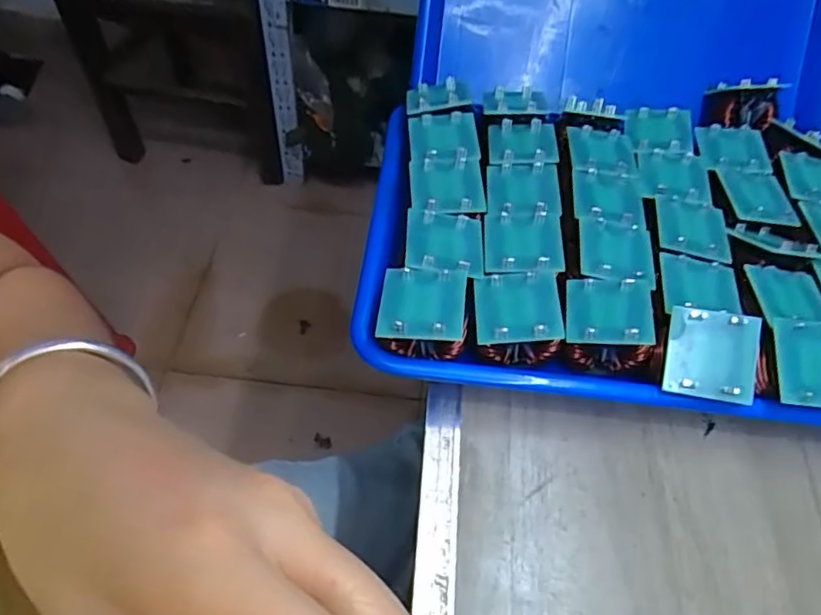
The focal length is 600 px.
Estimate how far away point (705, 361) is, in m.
0.313
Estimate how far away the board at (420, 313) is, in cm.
33.0
